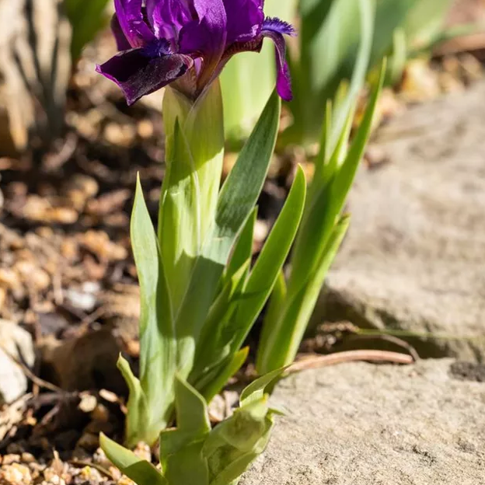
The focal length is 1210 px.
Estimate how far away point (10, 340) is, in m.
0.589
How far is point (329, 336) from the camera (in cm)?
61.7
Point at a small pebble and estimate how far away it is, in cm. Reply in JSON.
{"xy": [14, 478], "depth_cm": 51.9}
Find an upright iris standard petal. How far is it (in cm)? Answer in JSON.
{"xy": [207, 26], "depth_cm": 44.7}
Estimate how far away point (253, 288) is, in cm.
51.3
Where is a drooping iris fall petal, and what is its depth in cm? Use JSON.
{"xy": [144, 71], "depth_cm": 43.8}
